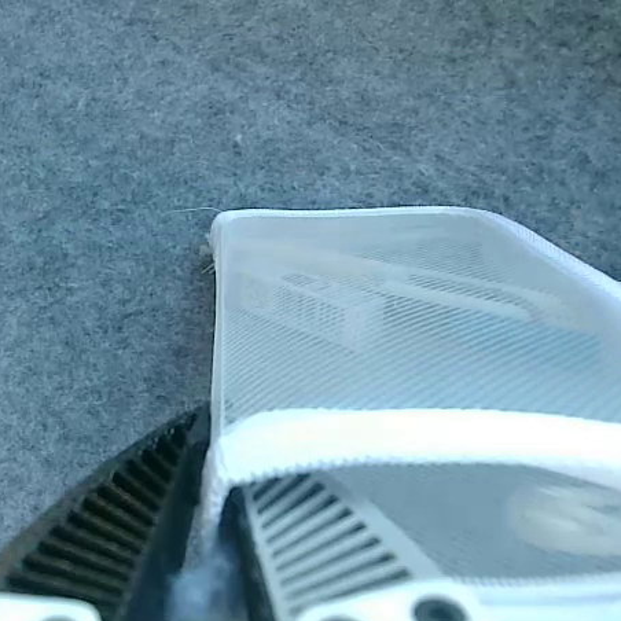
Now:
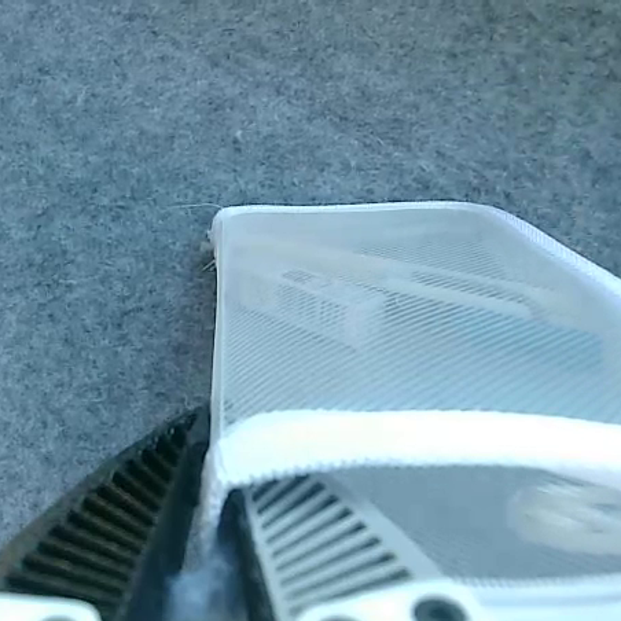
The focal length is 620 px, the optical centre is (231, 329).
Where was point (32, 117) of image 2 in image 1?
[33, 121]
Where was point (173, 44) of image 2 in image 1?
[174, 49]
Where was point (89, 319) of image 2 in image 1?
[90, 322]
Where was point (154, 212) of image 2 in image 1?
[154, 215]
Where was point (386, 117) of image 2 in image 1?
[386, 121]
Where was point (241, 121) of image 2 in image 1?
[241, 125]
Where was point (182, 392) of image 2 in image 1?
[182, 395]
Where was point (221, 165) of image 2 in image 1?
[222, 169]
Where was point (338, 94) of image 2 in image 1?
[338, 98]
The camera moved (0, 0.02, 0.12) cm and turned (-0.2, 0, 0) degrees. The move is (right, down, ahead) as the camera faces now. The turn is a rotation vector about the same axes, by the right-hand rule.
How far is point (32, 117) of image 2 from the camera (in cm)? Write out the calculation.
Match in image 1: (33, 121)
Lens distortion: small
Corrected for the turn = (33, 121) rotated by (0.2, 0, 0) degrees = (33, 119)
Disparity in y = 119 - 117 = 2 px, too small to triangulate
Estimated depth ~ 32.1 cm
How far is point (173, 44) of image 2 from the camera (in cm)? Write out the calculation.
Match in image 1: (174, 49)
Lens distortion: small
Corrected for the turn = (174, 49) rotated by (0.2, 0, 0) degrees = (174, 46)
Disparity in y = 46 - 44 = 2 px, too small to triangulate
Estimated depth ~ 32.1 cm
